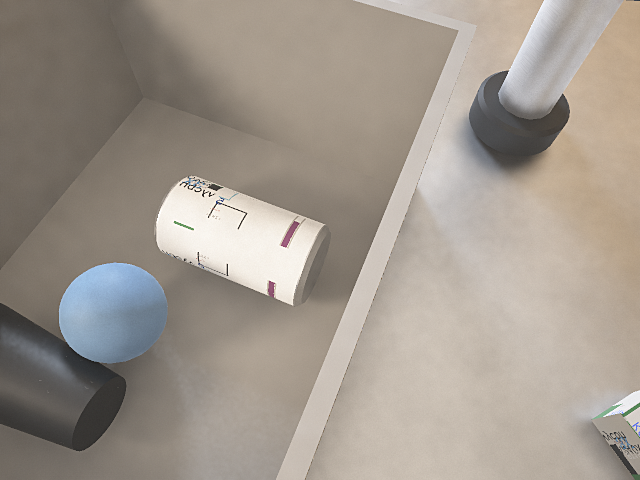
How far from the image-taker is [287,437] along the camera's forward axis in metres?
0.319

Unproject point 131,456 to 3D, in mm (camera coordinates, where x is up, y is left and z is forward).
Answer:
(-148, 129, 310)

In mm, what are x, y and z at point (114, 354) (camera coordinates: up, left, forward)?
(-72, 129, 285)

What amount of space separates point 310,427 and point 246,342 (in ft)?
0.625

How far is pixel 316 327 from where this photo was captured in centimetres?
35.7

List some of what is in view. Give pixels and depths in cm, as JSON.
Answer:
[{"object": "can", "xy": [242, 239], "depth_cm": 32.1}]

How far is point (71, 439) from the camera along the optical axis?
269mm

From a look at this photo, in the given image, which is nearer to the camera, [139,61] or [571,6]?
[571,6]

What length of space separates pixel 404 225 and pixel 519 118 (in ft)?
0.495

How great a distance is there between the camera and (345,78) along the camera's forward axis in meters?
0.342

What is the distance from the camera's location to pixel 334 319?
361 mm

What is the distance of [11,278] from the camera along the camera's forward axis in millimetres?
369

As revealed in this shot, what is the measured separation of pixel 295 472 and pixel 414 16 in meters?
0.259

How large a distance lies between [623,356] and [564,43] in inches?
9.80

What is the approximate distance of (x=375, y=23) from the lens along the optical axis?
29.4cm

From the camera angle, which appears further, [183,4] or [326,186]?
[326,186]

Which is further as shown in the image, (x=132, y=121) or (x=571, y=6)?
(x=132, y=121)

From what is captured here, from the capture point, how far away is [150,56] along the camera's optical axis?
40.9cm
